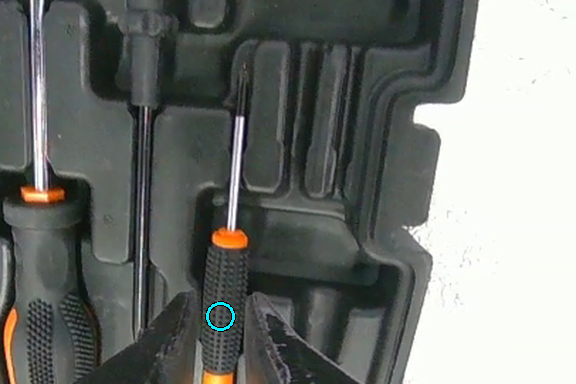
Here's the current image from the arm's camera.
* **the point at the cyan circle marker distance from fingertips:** 2.3 centimetres
